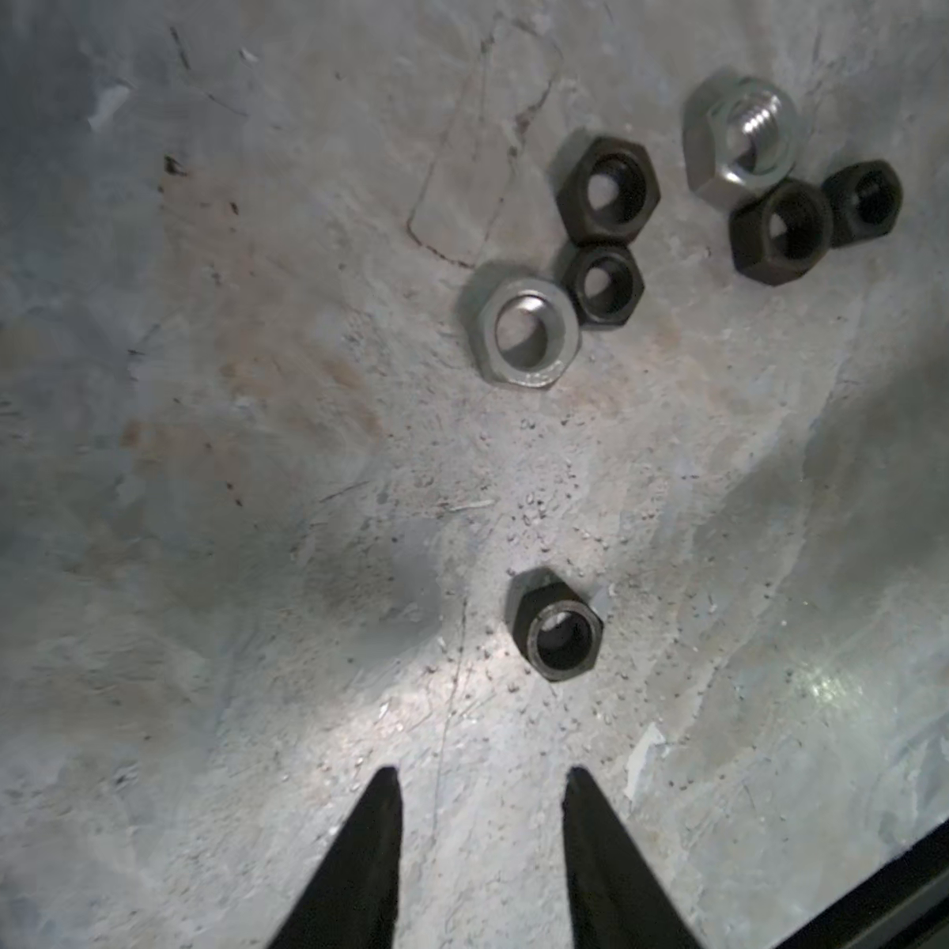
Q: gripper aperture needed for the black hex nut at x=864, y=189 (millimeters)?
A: Something like 20mm.
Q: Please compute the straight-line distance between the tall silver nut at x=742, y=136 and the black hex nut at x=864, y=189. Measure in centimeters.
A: Estimated: 3.8cm.
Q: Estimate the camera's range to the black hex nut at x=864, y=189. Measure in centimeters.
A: Depth: 14.0cm.
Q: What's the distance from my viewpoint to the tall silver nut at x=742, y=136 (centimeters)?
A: Maybe 13.1cm.
